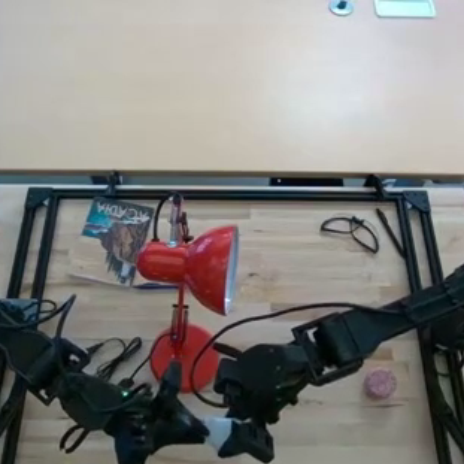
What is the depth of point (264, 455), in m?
0.61
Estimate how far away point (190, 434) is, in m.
0.69
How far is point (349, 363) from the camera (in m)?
0.61
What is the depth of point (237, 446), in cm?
61.1
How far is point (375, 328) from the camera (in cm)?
61.4
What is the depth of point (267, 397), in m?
0.66
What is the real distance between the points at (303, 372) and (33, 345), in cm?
35.8
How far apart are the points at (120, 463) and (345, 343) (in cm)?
32.8
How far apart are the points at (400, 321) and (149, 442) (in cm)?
35.9
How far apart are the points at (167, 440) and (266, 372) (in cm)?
20.2
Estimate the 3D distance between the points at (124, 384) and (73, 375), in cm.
8.7
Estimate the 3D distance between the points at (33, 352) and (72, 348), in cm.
5.0
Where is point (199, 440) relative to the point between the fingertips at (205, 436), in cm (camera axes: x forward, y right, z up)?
-0.6, -0.9, -0.5
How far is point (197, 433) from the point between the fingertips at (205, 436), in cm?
1.9
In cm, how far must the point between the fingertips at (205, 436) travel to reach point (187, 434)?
2.7
